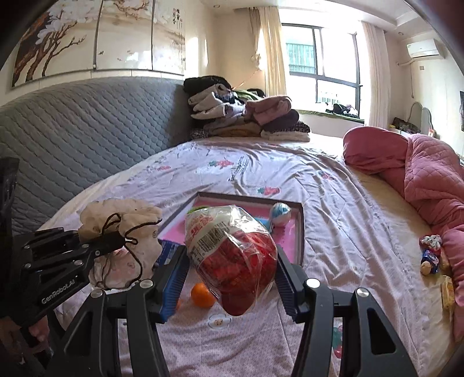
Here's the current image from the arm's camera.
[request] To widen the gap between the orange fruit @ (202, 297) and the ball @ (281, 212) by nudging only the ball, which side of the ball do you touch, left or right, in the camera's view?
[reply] left
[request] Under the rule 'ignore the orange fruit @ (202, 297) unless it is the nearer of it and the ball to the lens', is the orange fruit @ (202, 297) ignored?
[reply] no
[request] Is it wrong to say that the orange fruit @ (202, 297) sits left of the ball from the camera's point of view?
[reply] no
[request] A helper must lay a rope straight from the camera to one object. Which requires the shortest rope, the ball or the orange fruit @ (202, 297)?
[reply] the orange fruit
